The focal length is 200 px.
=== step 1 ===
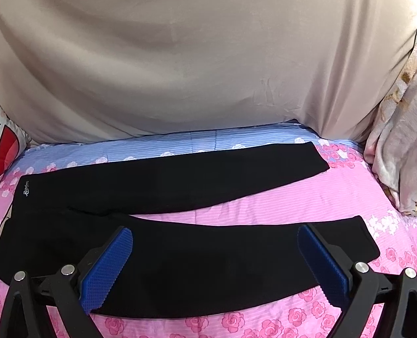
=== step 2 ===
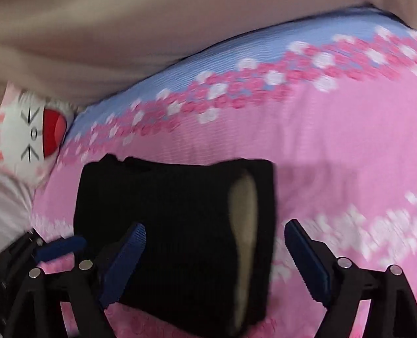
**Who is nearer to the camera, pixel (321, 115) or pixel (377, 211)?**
pixel (377, 211)

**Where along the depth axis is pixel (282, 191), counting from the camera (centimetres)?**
22.1 cm

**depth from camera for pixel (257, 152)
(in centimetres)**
25.8 cm

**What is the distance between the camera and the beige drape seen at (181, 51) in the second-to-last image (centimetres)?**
32.4 cm

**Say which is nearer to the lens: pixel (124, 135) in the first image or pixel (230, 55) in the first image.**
pixel (230, 55) in the first image

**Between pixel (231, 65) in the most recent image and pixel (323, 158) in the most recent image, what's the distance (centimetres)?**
24.7 cm

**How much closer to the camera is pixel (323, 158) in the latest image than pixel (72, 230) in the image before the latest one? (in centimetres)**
11.5 cm

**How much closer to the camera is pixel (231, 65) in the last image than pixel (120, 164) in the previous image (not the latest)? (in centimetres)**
12.9 cm

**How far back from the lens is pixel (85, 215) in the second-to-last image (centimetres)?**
35.1 cm

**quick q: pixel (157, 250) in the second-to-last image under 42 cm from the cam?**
yes

